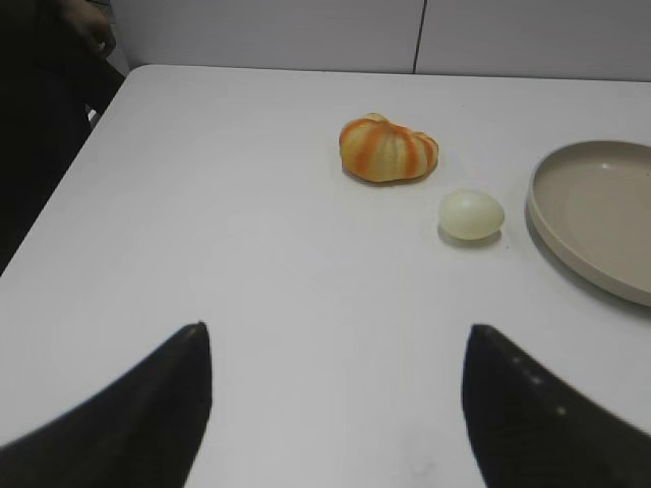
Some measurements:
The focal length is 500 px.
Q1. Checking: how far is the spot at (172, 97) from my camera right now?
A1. 64.9cm or so.

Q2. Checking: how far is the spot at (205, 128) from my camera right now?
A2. 59.9cm or so.

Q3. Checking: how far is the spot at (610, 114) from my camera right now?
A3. 62.5cm or so.

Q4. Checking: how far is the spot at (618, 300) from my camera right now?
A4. 41.9cm or so.

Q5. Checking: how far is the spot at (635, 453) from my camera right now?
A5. 6.8cm or so.

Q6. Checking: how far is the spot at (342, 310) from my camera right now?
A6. 41.3cm or so.

